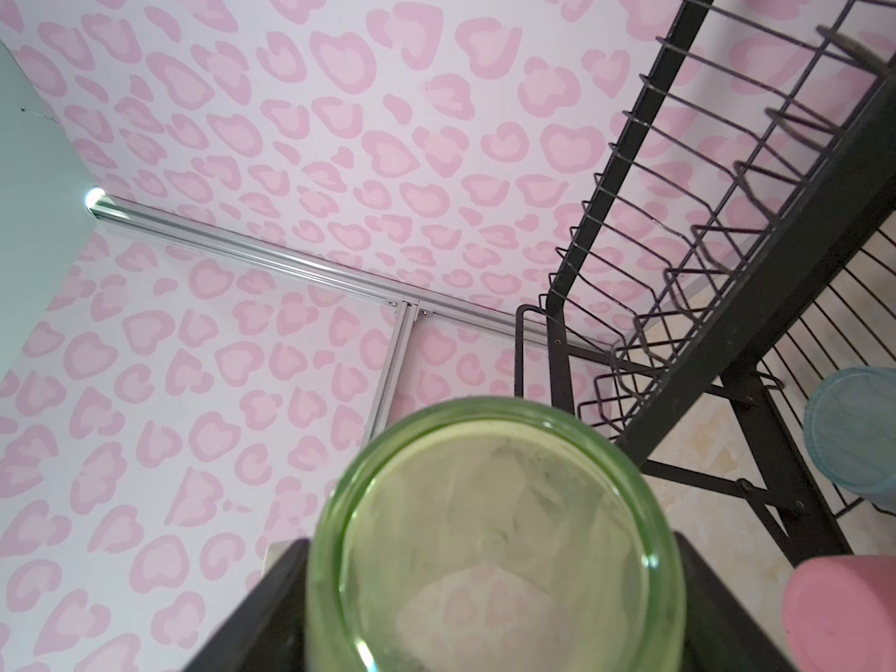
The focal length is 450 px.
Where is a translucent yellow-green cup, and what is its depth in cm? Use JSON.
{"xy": [494, 530], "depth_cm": 7.9}
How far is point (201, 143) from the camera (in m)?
0.63
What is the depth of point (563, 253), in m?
0.39
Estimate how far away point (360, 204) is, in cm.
67.4
